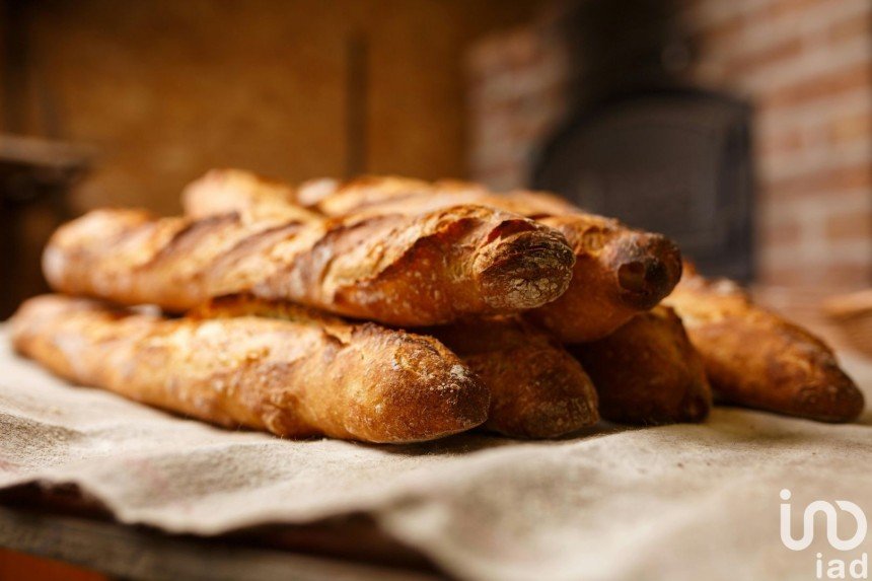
For the log: distance between the stack of baguettes @ column 408, row 316 and the crusty bread loaf @ column 319, row 262?
1. 8 centimetres
2. 13 centimetres
3. 3 centimetres
4. 5 centimetres

1. 8 centimetres

distance camera the stack of baguettes @ column 408, row 316
1. 65 centimetres
2. 118 centimetres

1. 65 centimetres

